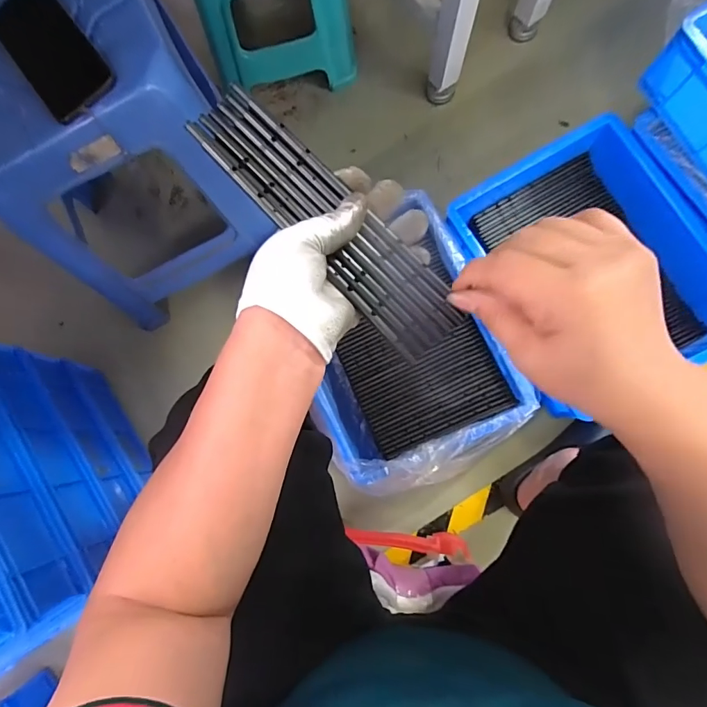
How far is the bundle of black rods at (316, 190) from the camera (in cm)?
29.8
